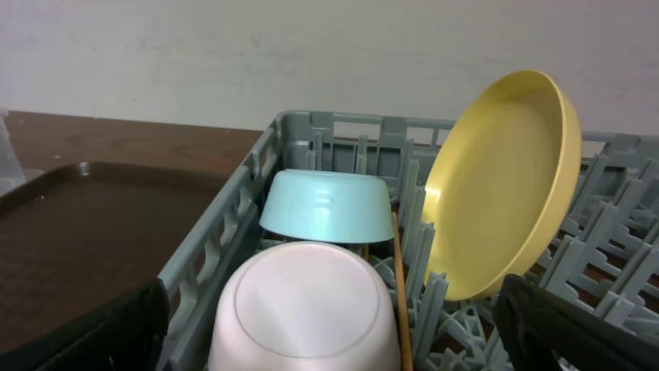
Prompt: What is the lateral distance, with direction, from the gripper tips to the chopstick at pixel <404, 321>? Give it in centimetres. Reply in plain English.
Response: The side-to-side move that centers the gripper on the chopstick at pixel <404, 321> is 6.0 cm right.

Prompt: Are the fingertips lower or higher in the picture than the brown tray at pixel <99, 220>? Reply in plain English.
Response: The fingertips are lower in the picture.

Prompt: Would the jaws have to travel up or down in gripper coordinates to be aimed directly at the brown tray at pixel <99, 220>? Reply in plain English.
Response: For pointing at the brown tray at pixel <99, 220>, the required vertical shift in the gripper's own frame is down.

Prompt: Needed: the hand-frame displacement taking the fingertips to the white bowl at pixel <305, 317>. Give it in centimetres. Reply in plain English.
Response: To touch the white bowl at pixel <305, 317>, the robot must shift its gripper 1.1 cm left, 6.5 cm down and 5.8 cm forward.

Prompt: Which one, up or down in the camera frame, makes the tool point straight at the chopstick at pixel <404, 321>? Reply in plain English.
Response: Going by the hand-eye camera, the hand must shift toward the chopstick at pixel <404, 321> down.

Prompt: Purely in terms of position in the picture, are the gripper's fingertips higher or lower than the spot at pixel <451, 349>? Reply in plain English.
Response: The gripper's fingertips are higher in the picture.

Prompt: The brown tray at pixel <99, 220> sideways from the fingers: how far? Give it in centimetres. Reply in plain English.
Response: Measured left/right from the fingertips, the brown tray sits 26.6 cm left.

